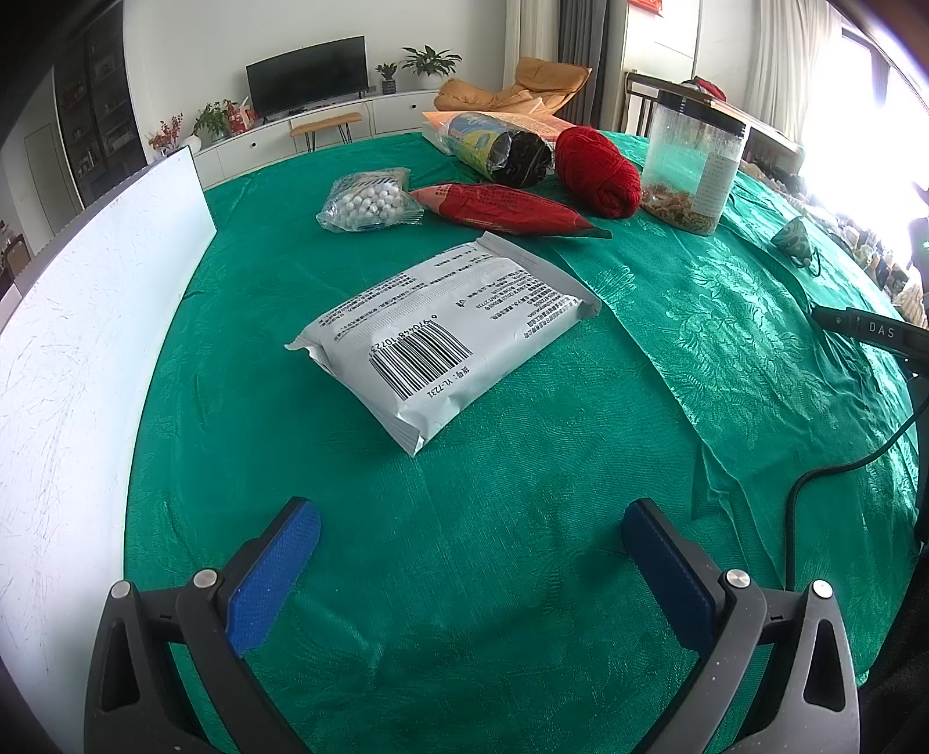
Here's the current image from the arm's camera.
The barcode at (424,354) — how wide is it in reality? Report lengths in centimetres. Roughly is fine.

3 centimetres

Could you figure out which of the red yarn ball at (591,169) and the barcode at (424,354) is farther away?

the red yarn ball

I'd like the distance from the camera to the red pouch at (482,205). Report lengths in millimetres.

206 millimetres

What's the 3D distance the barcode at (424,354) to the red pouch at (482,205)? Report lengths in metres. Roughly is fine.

0.14 metres

